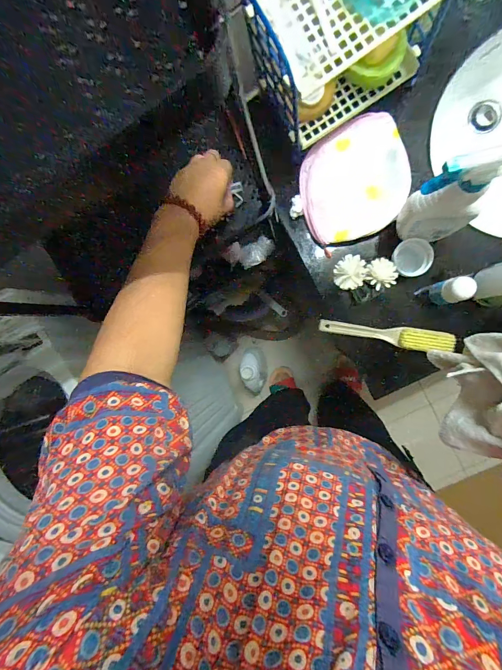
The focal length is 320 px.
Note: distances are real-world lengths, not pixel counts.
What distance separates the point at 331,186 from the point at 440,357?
1.164ft

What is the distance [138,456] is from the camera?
0.806 ft

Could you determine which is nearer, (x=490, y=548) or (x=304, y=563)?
(x=304, y=563)

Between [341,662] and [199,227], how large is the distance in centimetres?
42.1

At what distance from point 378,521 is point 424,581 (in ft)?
0.150

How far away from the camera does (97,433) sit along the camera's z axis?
250 millimetres

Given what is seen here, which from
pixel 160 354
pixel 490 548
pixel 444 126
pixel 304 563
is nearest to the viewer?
pixel 304 563

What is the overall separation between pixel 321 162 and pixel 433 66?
0.258m

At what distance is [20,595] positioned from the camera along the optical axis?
6.37 inches

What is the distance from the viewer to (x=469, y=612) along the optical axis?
0.632 feet

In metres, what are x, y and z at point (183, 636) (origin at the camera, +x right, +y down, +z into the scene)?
(-0.036, 0.163, 0.161)

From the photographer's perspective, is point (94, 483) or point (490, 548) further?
point (490, 548)

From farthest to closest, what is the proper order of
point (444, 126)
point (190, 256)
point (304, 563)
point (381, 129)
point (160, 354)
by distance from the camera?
point (444, 126) → point (381, 129) → point (190, 256) → point (160, 354) → point (304, 563)

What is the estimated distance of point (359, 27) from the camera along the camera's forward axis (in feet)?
1.436

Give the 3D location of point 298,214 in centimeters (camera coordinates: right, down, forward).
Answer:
(8.4, -20.7, 58.7)

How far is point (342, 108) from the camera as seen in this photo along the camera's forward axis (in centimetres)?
55.9

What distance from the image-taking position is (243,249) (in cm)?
75.6

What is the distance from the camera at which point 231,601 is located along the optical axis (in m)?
0.179

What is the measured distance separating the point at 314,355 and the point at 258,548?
3.676 feet

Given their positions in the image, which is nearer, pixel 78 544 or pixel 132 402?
pixel 78 544

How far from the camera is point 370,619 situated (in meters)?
0.178

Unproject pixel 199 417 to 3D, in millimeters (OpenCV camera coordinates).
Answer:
(-151, 250, 945)

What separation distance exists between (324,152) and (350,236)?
0.476 feet
